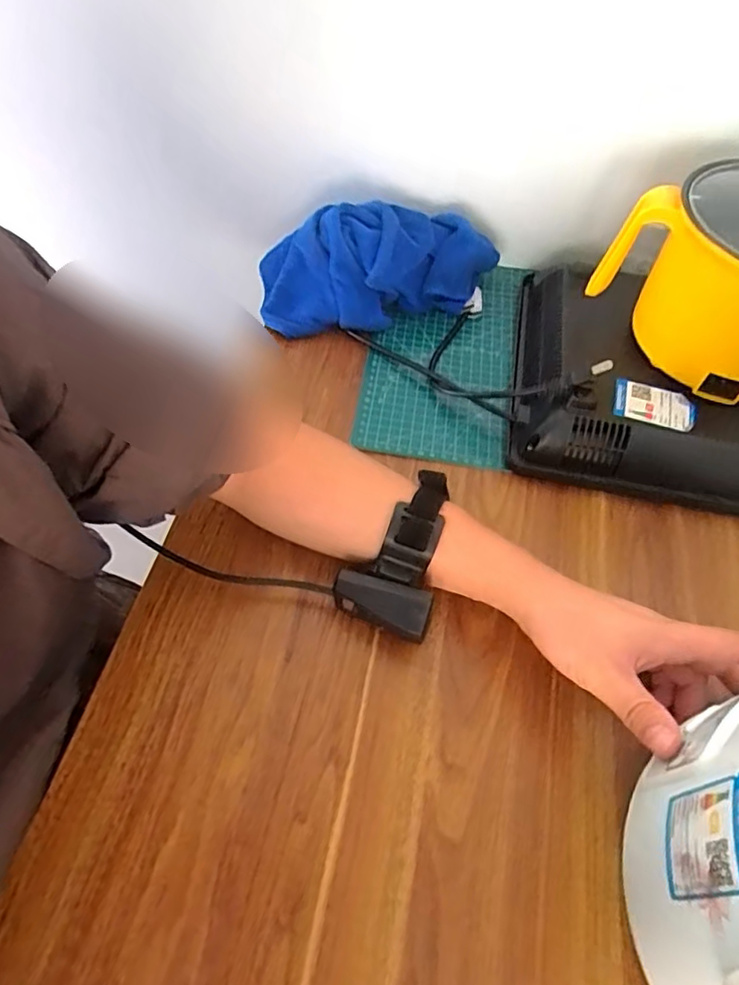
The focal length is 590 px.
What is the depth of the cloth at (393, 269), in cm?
59.9
